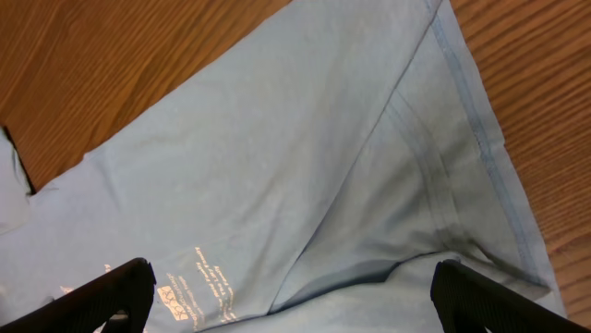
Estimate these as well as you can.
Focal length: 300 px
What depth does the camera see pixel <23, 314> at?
~38.9 centimeters

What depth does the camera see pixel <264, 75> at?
~22.9 centimeters

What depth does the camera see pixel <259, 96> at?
~23.4 centimeters

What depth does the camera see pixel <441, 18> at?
~18.7 centimeters

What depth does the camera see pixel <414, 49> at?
~19.5 centimeters

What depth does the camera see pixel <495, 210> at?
~19.8 centimeters

